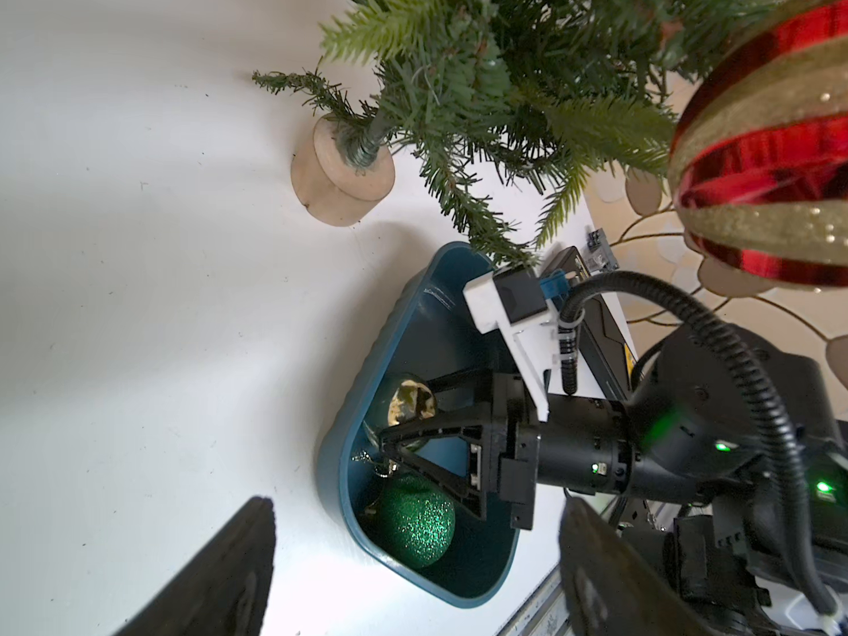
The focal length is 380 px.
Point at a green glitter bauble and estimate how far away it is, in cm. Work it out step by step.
Position in the image: (414, 509)
Opposite edges: (379, 497), (448, 546)
Span in pixels = √((448 − 379)² + (546 − 497)²) = 85 px
Actual span ≈ 5.6 cm
Depth = focal length × actual span ÷ span in pixels = 380 × 5.6 ÷ 85 = 25.0 cm
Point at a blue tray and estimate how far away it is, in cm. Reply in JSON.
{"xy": [429, 342], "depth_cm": 37.3}
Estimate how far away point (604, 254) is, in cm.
63.5
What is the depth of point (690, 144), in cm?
11.3
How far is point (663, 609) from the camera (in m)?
0.061
